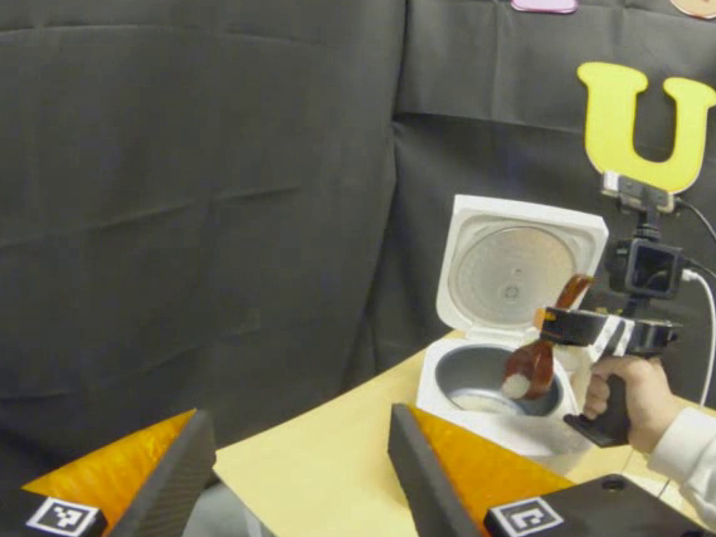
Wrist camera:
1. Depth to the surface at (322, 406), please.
Approx. 72.6 centimetres
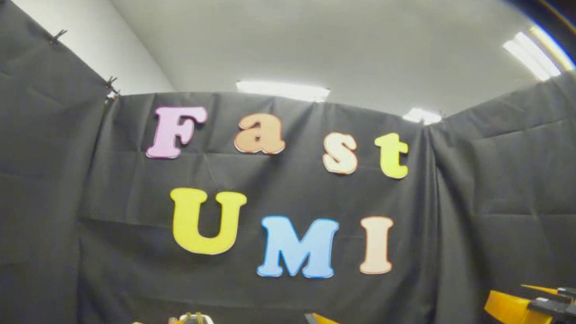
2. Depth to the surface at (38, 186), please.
Approx. 61.4 centimetres
